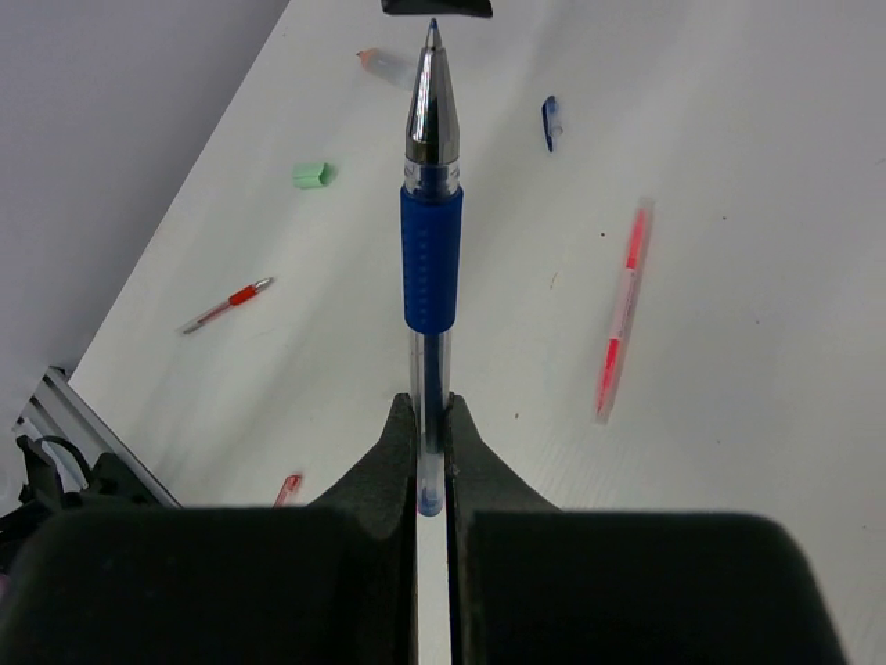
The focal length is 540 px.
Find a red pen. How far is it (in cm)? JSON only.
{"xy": [629, 284], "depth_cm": 34.7}
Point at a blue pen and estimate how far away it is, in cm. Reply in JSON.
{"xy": [432, 194], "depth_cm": 8.5}
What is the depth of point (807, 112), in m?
0.331
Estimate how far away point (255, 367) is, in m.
0.495
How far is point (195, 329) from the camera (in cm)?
55.9
